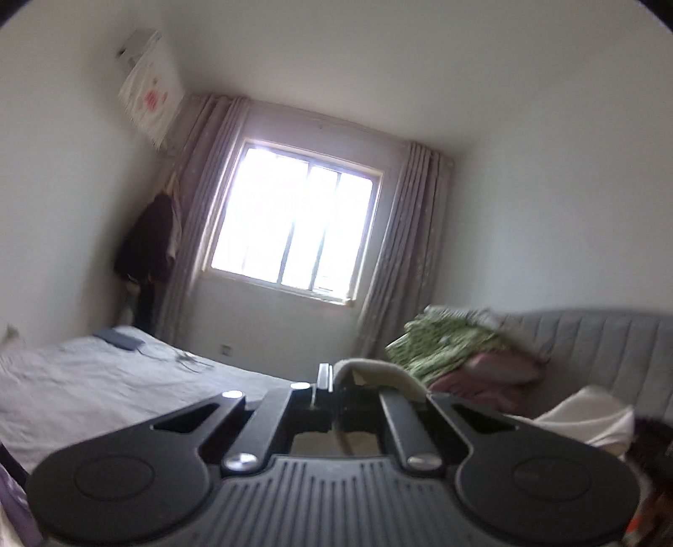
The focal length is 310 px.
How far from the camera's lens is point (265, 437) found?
0.229ft

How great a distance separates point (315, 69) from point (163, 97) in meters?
1.17

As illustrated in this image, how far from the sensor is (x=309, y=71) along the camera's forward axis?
2040 millimetres

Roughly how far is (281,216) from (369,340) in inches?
53.06

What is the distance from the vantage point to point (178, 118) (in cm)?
233.0

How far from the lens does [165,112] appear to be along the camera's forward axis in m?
1.84

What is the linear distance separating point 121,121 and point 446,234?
9.238 feet

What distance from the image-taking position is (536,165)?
1.58m

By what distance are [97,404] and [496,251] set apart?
2.25 m

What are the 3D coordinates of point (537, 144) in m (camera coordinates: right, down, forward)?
(1.355, -1.001, 1.573)

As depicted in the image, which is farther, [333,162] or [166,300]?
[333,162]

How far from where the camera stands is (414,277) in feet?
8.82

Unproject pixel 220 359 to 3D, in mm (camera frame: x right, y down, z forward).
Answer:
(-948, 537, 2515)

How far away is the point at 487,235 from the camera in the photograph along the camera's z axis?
2.07 metres

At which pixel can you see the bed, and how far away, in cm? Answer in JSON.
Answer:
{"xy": [83, 378], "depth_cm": 76.3}

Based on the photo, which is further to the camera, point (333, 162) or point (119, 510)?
point (333, 162)

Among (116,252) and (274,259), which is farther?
(274,259)

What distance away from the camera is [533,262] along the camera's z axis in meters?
1.51
